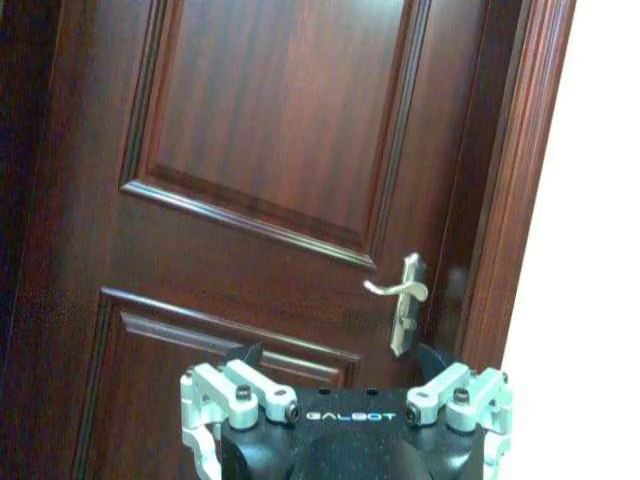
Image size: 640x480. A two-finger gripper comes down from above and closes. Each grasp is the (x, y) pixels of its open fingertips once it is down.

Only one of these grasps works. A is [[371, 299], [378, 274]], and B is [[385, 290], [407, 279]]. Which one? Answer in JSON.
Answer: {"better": "A", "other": "too_narrow"}

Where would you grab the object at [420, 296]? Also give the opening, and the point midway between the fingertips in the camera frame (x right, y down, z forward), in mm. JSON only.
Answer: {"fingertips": [[389, 299], [392, 274]], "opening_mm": 34, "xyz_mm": [118, 57, 585]}

